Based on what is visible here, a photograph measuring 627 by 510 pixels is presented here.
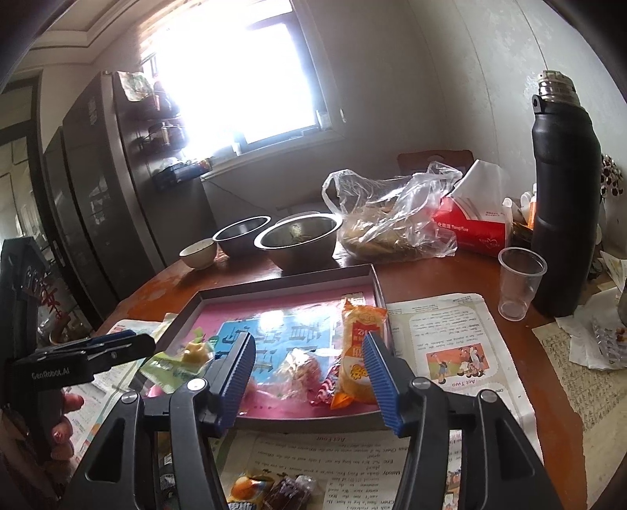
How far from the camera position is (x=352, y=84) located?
98.3 cm

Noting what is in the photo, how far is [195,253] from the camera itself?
0.557 metres

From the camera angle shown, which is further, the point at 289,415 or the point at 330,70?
the point at 330,70

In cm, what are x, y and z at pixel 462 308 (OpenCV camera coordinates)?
(19.2, 4.3, 26.1)

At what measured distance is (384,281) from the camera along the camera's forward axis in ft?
1.189

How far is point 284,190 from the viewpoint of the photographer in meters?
1.341

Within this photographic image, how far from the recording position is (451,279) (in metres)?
0.319

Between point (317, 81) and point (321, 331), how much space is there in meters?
1.379

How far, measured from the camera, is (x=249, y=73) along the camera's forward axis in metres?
1.042

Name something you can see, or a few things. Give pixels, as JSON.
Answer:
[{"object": "orange packet", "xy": [356, 353]}]

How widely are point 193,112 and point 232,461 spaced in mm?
1728

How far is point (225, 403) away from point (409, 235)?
34.4cm

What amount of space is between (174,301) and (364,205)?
1.464ft

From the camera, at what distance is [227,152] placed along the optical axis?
51.01 inches

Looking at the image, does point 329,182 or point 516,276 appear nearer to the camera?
point 516,276

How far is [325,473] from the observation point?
5.65 inches

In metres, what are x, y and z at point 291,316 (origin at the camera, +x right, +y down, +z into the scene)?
(-0.027, 0.057, 0.324)

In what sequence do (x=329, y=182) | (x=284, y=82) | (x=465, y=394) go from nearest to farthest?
1. (x=465, y=394)
2. (x=329, y=182)
3. (x=284, y=82)
